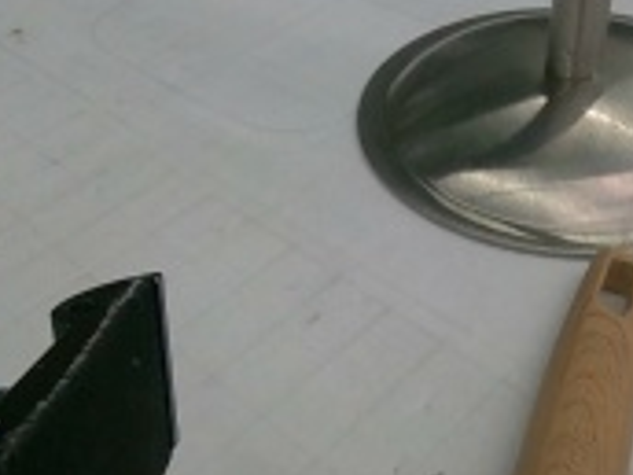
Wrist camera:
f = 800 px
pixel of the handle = column 572, row 473
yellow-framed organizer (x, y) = Not in this picture
